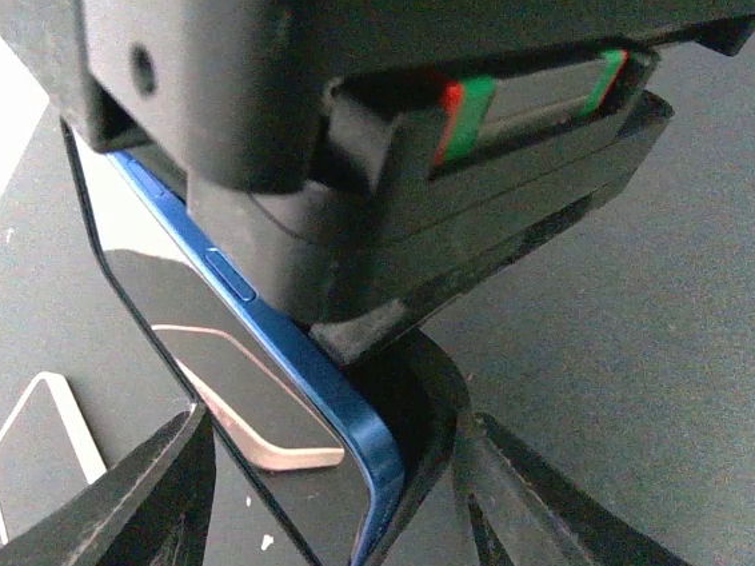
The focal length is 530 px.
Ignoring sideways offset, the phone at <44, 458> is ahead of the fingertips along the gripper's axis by 14.2 cm.
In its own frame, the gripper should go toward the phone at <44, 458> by 16.4 cm left and 15.8 cm down.
